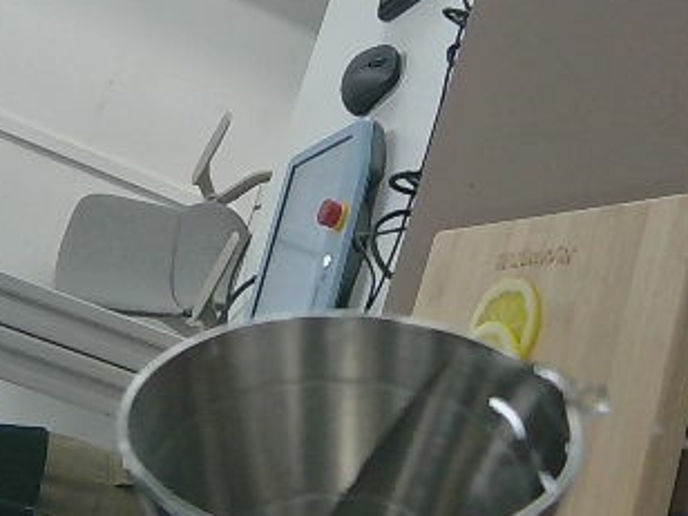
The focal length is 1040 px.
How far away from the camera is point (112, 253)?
223.0 centimetres

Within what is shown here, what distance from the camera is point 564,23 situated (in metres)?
0.666

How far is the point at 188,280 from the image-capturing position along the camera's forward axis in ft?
7.213

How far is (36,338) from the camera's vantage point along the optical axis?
0.623 m

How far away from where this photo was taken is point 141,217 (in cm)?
234.9

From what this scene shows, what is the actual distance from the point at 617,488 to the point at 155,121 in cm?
234.8

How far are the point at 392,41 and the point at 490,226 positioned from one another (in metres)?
0.653

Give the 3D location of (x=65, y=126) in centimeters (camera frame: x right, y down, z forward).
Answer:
(-70.5, -33.3, 257.5)

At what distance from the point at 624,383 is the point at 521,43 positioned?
31.0cm

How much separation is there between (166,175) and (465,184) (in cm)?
204.5

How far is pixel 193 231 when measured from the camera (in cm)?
232.6

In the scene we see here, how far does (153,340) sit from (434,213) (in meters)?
0.218

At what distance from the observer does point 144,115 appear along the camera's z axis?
8.746 ft

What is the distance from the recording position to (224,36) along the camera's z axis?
9.086ft

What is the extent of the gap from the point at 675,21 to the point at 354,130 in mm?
601

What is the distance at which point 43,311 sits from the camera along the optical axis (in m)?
0.626

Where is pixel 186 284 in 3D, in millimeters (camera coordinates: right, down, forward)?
(-333, 57, 2186)

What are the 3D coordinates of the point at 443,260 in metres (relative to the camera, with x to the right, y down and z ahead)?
(0.061, 0.001, 0.658)
